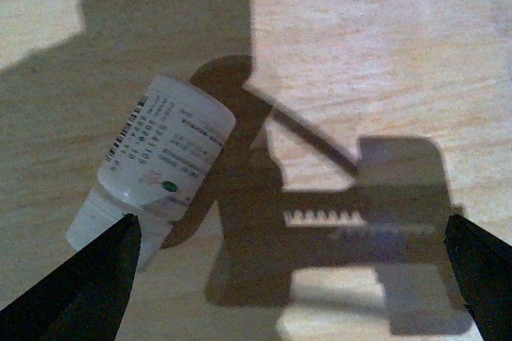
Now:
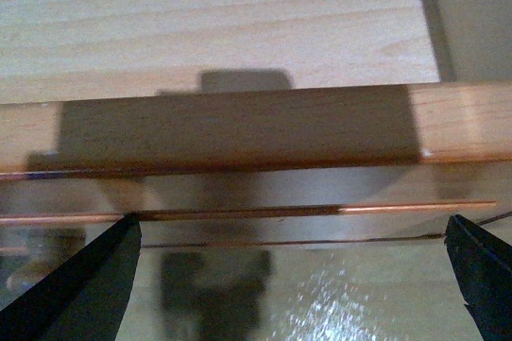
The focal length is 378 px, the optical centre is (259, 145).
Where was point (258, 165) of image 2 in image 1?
moved
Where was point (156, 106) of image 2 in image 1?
moved
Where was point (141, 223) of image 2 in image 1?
on the gripper
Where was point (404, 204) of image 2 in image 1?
out of view
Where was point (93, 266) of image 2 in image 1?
on the gripper
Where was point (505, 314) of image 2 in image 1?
on the gripper
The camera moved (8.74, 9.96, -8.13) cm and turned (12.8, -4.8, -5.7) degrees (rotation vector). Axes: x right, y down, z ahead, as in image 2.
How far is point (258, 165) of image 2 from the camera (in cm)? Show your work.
Match in image 1: it moved, so can't triangulate
Depth: about 6.7 cm
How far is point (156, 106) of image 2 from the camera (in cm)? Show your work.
Match in image 1: it moved, so can't triangulate
Depth: about 7.1 cm
